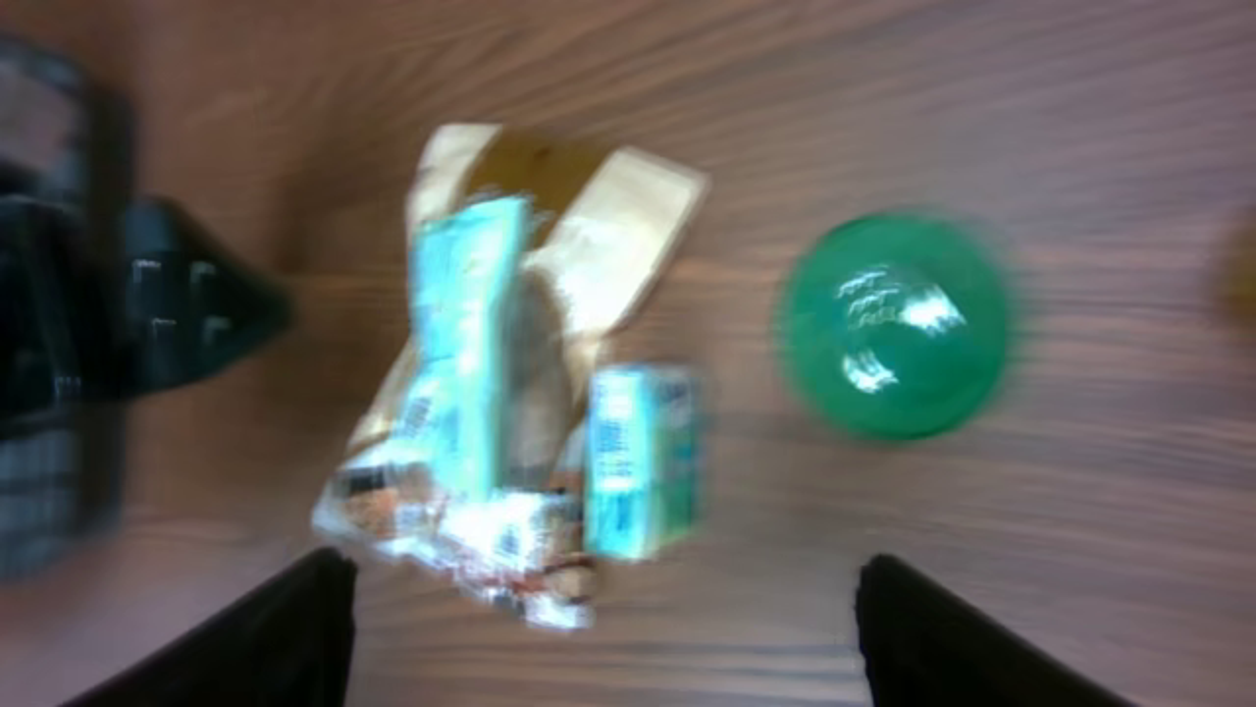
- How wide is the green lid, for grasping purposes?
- about 6.0 centimetres
